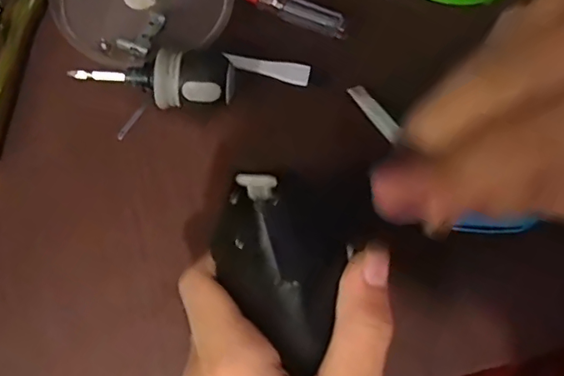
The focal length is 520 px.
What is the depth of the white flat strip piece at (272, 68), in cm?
36.3
